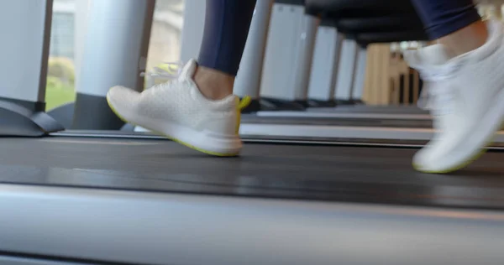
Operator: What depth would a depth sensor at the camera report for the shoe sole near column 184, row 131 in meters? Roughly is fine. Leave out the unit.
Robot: 1.5
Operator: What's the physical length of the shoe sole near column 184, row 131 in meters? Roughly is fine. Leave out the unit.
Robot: 0.3
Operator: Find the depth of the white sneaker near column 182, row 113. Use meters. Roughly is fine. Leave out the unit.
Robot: 1.5
